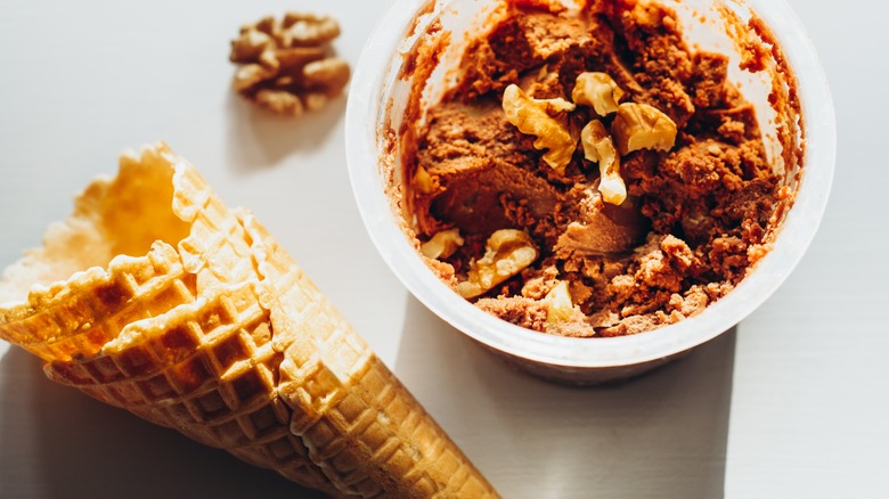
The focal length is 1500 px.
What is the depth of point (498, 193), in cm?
31.4
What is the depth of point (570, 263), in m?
0.306
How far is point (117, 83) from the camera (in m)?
0.353
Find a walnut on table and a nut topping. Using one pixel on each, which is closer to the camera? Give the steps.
Walnut on table: pixel (288, 63), depth ≈ 34.5 cm
Nut topping: pixel (541, 124), depth ≈ 30.4 cm
Depths: 30.4 < 34.5
Closer: nut topping
